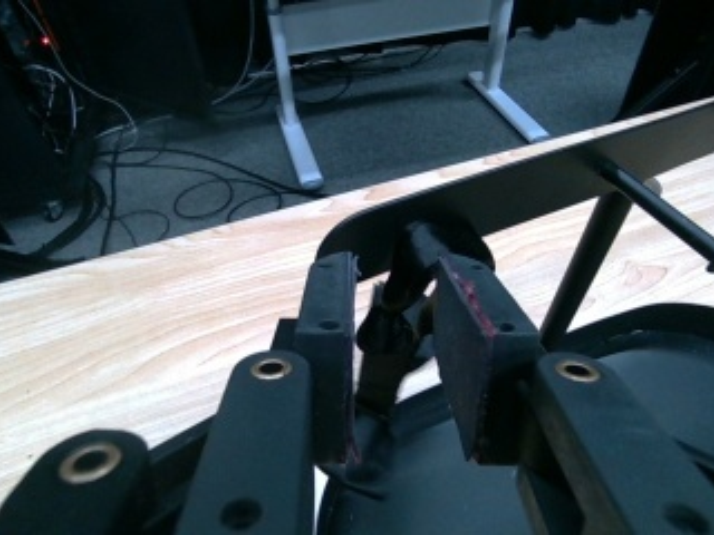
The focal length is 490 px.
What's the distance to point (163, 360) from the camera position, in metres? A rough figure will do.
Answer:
0.32 m
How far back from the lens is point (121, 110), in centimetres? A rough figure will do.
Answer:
161 cm
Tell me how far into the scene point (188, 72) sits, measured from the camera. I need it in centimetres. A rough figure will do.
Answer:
132 cm
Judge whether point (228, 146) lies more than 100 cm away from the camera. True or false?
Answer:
True
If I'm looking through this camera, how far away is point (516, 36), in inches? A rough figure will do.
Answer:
80 in
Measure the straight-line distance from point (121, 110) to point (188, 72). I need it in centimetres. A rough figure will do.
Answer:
44 cm
